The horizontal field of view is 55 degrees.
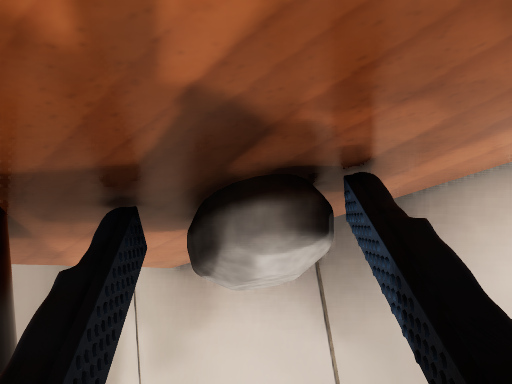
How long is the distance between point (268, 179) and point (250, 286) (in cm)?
5.1

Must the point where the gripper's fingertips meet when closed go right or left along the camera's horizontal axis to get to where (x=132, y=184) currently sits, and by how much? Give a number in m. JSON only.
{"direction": "left", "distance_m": 0.033}

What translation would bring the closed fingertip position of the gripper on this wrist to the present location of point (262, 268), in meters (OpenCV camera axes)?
(0.006, 0.018, -0.010)

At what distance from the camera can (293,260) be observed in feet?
0.516

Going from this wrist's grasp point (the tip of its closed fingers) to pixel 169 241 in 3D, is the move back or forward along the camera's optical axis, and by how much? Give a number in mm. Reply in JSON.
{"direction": "forward", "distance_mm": 62}

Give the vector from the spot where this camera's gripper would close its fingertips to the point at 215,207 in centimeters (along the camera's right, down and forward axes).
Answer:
(-0.9, -0.2, -1.1)

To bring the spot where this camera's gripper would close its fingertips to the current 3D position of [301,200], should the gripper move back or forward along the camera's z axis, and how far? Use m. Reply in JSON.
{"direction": "back", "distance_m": 0.020}

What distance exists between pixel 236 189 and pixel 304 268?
1.49 inches

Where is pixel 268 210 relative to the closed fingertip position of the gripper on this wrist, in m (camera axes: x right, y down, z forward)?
(0.008, -0.001, -0.023)

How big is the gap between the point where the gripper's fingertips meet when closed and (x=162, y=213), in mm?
34

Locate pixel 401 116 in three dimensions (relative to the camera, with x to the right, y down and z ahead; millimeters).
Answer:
(38, -20, 127)

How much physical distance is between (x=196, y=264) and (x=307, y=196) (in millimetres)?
50

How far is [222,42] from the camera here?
0.086 meters

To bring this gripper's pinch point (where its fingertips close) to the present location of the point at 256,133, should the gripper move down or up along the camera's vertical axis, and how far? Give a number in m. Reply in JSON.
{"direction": "up", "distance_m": 0.022}

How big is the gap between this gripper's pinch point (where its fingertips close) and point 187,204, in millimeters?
22

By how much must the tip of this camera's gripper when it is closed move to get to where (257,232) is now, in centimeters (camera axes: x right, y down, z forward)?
(0.5, 0.5, -2.2)

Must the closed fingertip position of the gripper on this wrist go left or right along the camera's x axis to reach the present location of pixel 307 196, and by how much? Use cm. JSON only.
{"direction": "right", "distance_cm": 2.0}

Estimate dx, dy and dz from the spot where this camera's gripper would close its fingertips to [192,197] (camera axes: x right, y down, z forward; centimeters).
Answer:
(-1.8, -0.5, 0.1)

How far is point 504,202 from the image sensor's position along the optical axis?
0.183 metres

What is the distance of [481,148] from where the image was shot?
6.32 inches
